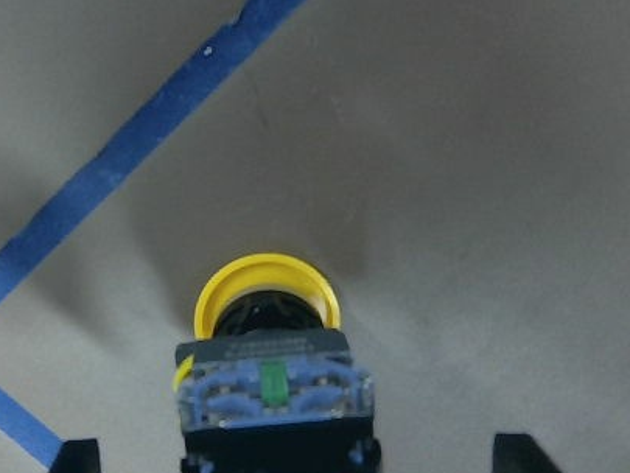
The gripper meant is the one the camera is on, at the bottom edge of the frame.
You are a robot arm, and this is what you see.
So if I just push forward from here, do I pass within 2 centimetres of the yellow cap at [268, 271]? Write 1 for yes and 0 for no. 0
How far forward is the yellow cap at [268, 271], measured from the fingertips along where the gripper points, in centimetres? 3.3 centimetres from the fingertips.
